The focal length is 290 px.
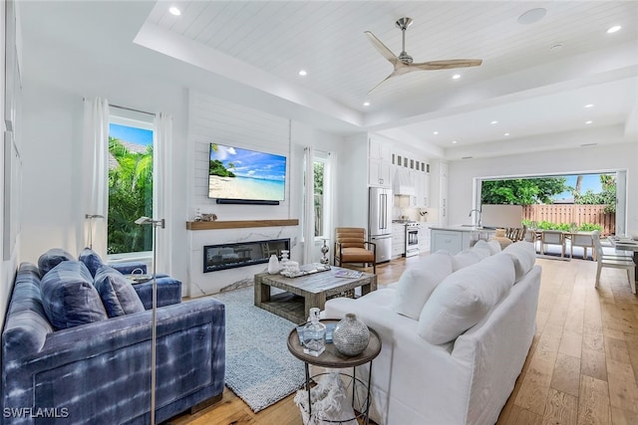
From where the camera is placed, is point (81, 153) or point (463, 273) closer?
point (463, 273)

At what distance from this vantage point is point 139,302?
1765 mm

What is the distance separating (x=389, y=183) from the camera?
692 centimetres

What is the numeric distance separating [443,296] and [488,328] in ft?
0.93

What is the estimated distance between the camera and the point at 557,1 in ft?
8.43

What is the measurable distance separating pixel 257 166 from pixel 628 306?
5.36 meters

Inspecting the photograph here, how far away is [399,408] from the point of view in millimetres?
1546

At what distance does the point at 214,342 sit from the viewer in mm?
1808

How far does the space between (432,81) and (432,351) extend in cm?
394

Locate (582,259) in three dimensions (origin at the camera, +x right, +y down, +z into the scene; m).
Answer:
(6.25, 1.11, 6.98)

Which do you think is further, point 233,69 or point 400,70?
point 233,69

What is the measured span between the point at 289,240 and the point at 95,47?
359 cm

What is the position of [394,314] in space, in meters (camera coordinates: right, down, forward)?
(0.44, 0.59, 1.71)

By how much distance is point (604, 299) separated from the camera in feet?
13.1

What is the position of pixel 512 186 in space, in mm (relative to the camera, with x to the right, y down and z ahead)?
(5714, -764, 8672)

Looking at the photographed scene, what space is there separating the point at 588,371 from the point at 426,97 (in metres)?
3.97

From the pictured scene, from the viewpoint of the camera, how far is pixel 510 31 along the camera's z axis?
3035 millimetres

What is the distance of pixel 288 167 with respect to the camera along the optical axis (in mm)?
5309

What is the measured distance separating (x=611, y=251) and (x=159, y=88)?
300 inches

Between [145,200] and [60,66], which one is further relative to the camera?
[145,200]

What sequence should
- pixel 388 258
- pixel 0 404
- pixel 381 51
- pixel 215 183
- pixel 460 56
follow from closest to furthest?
pixel 0 404 < pixel 381 51 < pixel 460 56 < pixel 215 183 < pixel 388 258

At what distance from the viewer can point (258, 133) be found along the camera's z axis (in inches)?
191

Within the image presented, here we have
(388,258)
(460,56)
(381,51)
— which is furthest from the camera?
(388,258)
